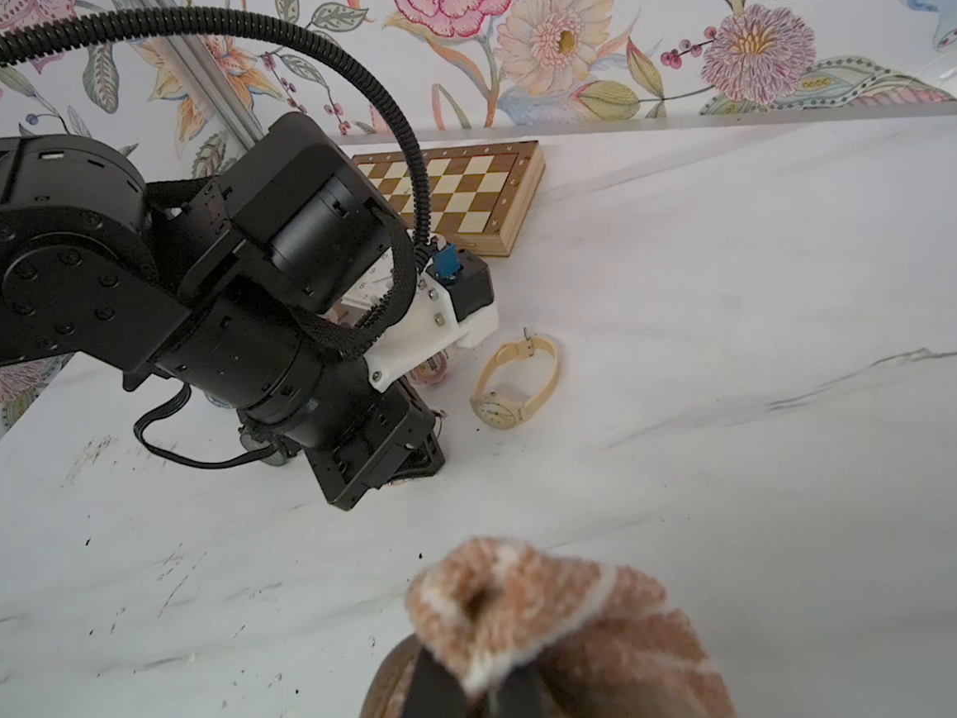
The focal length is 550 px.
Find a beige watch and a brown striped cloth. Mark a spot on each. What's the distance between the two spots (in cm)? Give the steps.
Beige watch: at (505, 412), depth ≈ 39.5 cm
Brown striped cloth: at (489, 585), depth ≈ 8.0 cm
Gap in the image plane ≈ 3.7 cm
Depth gap = 39.5 - 8.0 = 31.5 cm
Straight-line distance = √(gap in the image plane² + depth gap²) = √(3.7² + 31.5²) = 31.7 cm
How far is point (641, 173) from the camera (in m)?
0.505
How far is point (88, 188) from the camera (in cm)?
20.0
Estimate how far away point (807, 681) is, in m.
0.258
